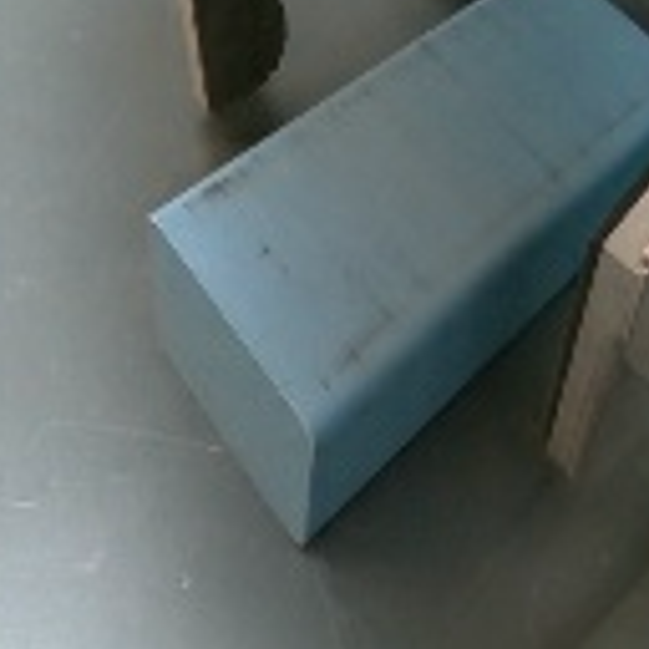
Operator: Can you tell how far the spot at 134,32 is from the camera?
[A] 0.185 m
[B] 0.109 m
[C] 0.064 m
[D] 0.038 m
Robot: A
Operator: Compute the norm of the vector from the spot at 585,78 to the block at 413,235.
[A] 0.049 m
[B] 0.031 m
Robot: A
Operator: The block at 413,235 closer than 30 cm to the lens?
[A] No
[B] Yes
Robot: B
